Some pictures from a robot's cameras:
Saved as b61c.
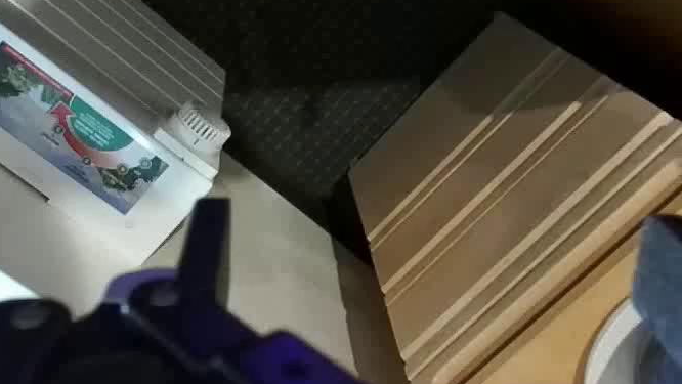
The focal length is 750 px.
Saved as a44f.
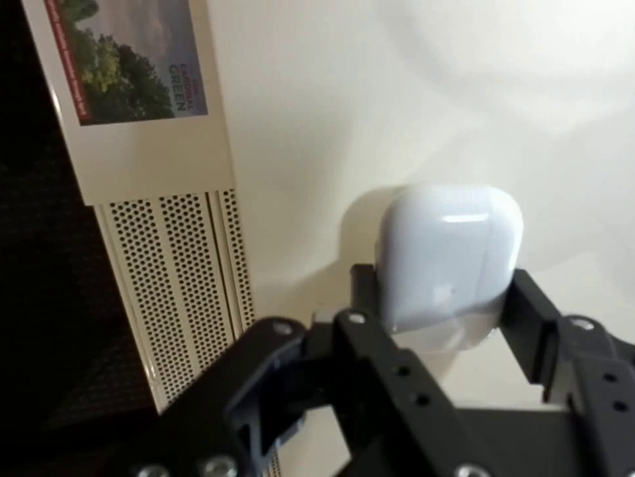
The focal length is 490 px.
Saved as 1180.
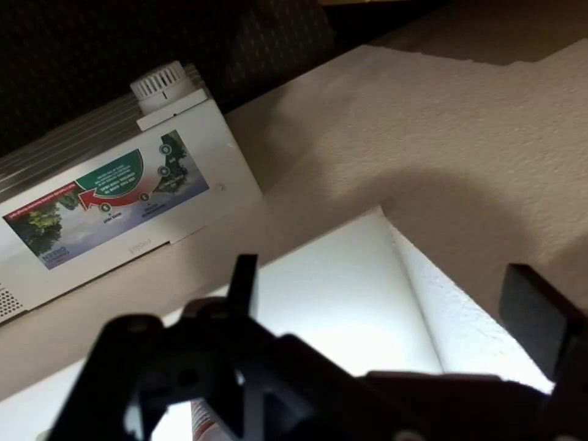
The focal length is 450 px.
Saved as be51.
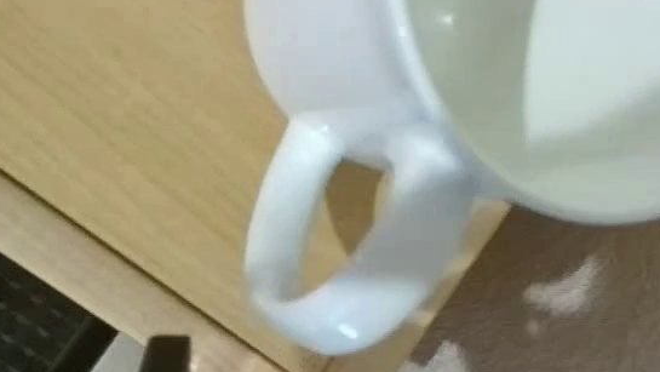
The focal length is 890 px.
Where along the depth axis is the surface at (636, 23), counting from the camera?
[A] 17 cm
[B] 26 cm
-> A
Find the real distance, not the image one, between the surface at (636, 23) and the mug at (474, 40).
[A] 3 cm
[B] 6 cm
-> A
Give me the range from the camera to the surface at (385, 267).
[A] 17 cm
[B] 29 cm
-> A
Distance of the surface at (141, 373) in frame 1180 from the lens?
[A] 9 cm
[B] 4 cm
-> A
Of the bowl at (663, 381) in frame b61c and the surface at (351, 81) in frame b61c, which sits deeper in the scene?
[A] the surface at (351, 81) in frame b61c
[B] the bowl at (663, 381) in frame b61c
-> A
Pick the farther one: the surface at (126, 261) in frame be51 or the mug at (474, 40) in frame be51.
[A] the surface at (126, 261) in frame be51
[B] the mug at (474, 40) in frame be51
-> A
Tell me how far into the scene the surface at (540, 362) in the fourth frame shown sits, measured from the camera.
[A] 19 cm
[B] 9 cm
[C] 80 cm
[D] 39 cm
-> D
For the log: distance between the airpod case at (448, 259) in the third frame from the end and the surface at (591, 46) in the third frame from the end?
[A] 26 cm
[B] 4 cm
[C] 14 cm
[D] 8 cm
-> D
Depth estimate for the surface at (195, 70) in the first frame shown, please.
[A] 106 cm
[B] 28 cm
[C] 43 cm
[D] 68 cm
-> A
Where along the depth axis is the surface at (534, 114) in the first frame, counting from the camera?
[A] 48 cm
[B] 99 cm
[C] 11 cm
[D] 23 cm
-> B
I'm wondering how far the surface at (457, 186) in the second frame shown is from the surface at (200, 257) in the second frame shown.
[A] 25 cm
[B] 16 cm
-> A
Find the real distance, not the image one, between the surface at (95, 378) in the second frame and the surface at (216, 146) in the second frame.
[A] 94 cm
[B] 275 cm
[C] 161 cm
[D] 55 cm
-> A
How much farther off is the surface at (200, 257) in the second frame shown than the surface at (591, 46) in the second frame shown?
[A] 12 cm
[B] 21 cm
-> B
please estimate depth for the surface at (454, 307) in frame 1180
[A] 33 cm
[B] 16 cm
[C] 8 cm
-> A
